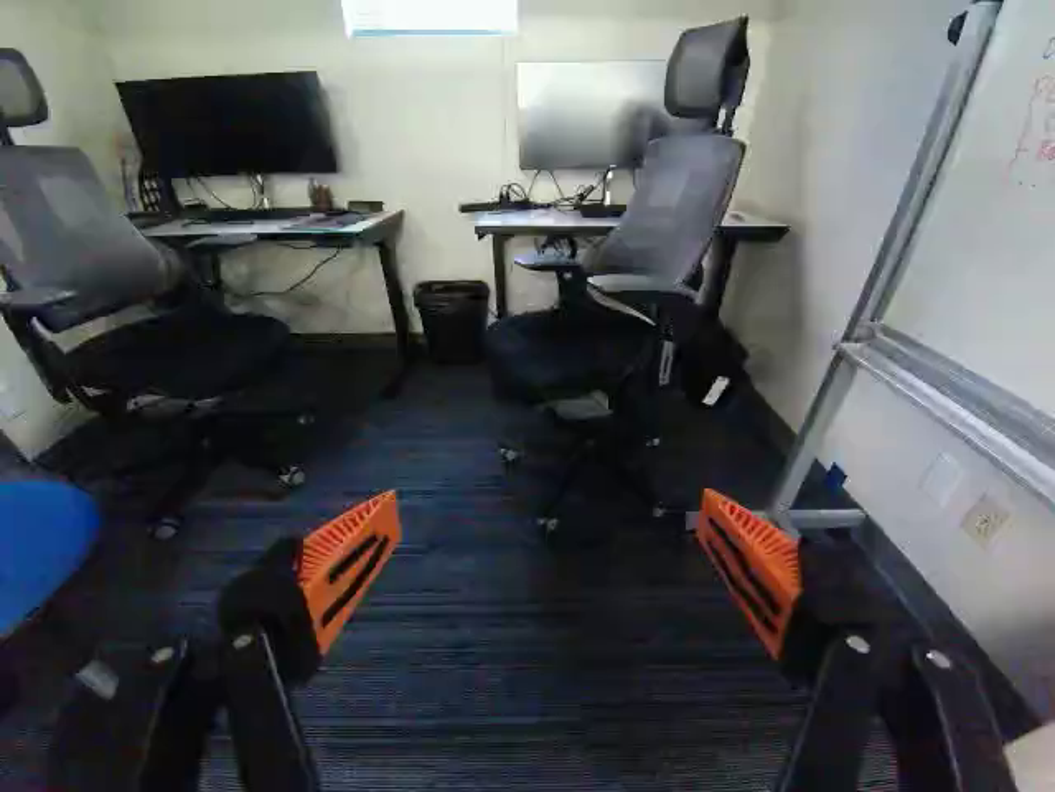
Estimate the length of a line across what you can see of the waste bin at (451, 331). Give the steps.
Real size ≈ 44.1 cm
Endpoints: (451, 281), (451, 363)
Size in pixels = 363 − 281 = 82 px
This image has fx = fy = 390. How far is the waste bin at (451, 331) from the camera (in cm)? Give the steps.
Depth = focal length × real size / size in pixels = 390 × 44.1 / 82 = 209.7 cm
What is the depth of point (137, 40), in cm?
152.4
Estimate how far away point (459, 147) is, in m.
1.805
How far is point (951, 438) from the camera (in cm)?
91.5
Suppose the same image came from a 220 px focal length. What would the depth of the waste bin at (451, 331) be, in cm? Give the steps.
Depth = focal length × real size / size in pixels = 220 × 44.1 / 82 = 118.3 cm
